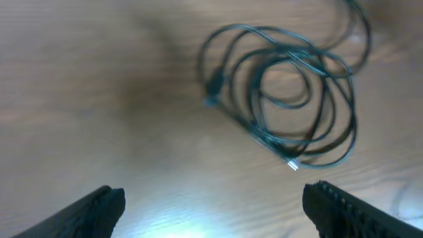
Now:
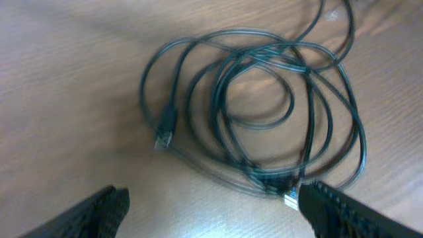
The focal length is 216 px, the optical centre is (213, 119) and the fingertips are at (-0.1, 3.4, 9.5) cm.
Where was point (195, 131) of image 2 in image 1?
[234, 97]
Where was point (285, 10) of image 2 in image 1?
[320, 25]
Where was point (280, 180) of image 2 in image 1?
[287, 149]
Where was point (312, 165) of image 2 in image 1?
[312, 146]
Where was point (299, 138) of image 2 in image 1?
[307, 124]
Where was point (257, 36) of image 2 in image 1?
[296, 38]
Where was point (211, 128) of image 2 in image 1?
[246, 98]
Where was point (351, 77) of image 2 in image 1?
[356, 89]
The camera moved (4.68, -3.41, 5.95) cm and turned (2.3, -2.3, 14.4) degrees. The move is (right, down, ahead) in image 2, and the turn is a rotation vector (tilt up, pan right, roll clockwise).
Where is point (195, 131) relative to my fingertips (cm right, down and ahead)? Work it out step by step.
In image 1: (234, 97)
Lens distortion: small
With the camera's turn undone = (234, 97) rotated by (-2.3, 2.3, -14.4) degrees = (238, 100)
Shift in x = 238 - 195 = 43 px
Pixels from centre = 238 - 213 = 25 px
Depth = (focal length · move right - pixels from centre · move ahead) / shift = (216 · 4.68 - 25 · 5.95) / 43 = (1010.88 - 148.75) / 43 = 862.13 / 43 = 20.0 cm
Right of the camera = (x - centre x) · depth / focal length = (195 - 213) · 20.0 / 216 = -1.7 cm
Down from the camera = (y - centre y) · depth / focal length = (131 - 119) · 20.0 / 216 = 1.1 cm
From the fingertips = (right, down, depth) - fingertips = (-1.7, 1.1, 20.0) - (-0.1, 3.4, 9.5) = (-1.6, -2.3, 10.5) cm
Between the fingers? no
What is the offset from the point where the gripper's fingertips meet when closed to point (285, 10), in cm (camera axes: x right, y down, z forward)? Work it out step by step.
In image 1: (320, 25)
Lens distortion: small
With the camera's turn undone = (320, 25) rotated by (-2.3, 2.3, -14.4) degrees = (303, 9)
Shift in x = 303 - 285 = 18 px
Pixels from centre = 303 - 213 = 90 px
Depth = (focal length · move right - pixels from centre · move ahead) / shift = (216 · 4.68 - 90 · 5.95) / 18 = (1010.88 - 535.5) / 18 = 475.38 / 18 = 26.4 cm
Right of the camera ≈ 8.9 cm
Down from the camera ≈ -13.5 cm
From the fingertips = (right, down, depth) - fingertips = (8.9, -13.5, 26.4) - (-0.1, 3.4, 9.5) = (9.0, -16.9, 16.9) cm
Between the fingers? no
